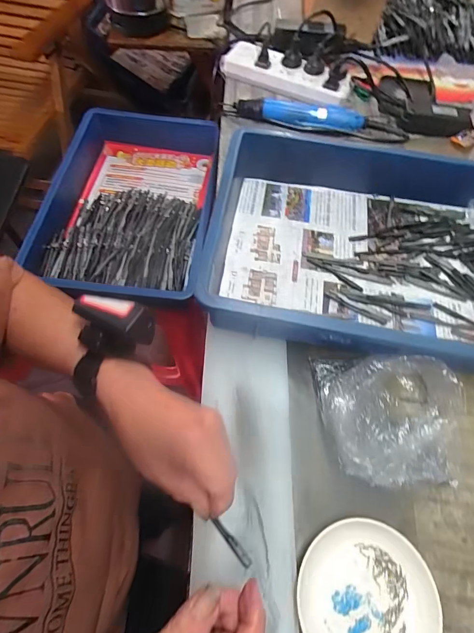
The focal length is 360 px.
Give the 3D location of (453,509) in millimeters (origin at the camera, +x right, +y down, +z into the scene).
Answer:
(213, 189, 353)

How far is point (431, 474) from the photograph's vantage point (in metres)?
0.347

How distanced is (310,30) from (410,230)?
0.431 m

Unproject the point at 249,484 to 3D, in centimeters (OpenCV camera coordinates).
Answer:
(1.2, 16.3, 34.8)

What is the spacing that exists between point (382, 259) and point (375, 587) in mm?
359

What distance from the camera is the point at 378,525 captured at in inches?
12.99

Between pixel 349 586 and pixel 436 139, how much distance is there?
0.648 metres

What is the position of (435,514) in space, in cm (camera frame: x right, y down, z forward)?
(19.3, 19.3, 35.0)

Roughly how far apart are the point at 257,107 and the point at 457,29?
1.470 ft

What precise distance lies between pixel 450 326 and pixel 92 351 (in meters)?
0.402

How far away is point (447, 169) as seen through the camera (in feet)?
1.567

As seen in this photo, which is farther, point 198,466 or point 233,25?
point 233,25

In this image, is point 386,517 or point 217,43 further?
point 217,43

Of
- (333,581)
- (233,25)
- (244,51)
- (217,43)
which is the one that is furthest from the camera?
(217,43)

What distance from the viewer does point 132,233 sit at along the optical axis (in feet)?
1.984

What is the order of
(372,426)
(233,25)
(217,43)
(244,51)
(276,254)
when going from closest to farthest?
1. (372,426)
2. (276,254)
3. (244,51)
4. (233,25)
5. (217,43)

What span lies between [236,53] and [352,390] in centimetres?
63.1

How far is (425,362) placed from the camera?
14.45 inches

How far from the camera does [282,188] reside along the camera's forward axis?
1.746ft

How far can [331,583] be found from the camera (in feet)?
1.037

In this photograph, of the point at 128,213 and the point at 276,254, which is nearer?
the point at 276,254

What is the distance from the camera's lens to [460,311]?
1.472 feet

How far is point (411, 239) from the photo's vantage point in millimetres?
491
